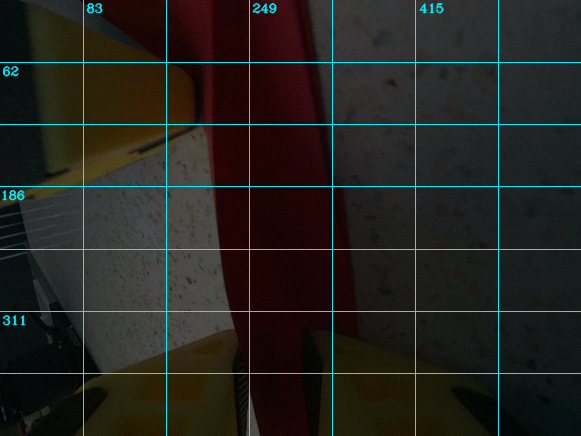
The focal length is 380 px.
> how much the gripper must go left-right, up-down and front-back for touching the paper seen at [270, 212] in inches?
Left 0.1 inches, up 1.1 inches, forward 0.7 inches
